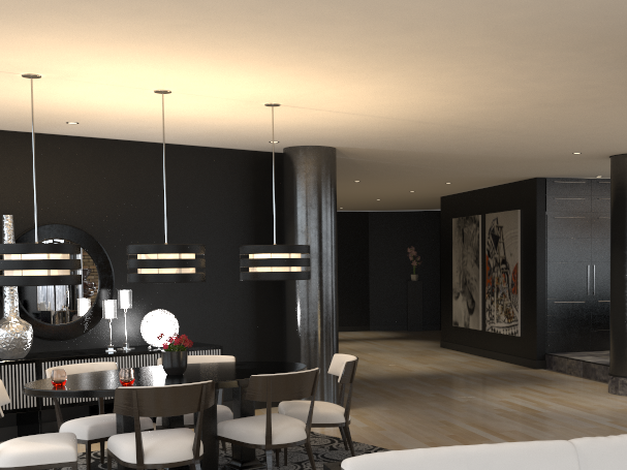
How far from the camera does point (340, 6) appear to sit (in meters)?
4.39

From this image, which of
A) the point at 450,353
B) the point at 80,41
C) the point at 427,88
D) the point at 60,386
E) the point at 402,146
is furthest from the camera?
the point at 450,353

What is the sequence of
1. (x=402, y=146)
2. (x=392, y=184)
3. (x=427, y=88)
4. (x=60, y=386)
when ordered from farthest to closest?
(x=392, y=184) → (x=402, y=146) → (x=427, y=88) → (x=60, y=386)

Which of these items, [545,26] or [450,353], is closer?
[545,26]

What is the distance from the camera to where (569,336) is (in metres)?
12.9

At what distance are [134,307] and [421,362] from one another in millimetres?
6284

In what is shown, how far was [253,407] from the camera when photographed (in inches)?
265

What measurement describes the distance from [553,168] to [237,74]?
686 centimetres

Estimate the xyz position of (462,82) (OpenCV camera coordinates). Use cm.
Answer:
(100, -102, 616)

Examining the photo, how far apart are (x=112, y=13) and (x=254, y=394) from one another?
8.68 ft

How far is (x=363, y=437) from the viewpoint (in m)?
7.92

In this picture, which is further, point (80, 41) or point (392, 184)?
point (392, 184)

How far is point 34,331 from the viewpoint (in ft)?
27.2

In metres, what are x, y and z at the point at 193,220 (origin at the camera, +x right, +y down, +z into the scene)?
(-1.20, -0.14, 9.29)

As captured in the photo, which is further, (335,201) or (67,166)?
(335,201)

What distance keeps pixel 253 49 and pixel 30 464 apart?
2.81m

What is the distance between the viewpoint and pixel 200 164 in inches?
368

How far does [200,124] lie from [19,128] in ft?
5.26

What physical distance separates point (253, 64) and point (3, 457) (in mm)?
2816

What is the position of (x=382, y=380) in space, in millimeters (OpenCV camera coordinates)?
(908, 1910, 11820)

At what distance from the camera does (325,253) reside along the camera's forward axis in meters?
9.37

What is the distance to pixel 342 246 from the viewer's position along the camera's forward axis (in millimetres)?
20691

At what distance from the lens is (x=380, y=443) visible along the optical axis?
25.0 feet
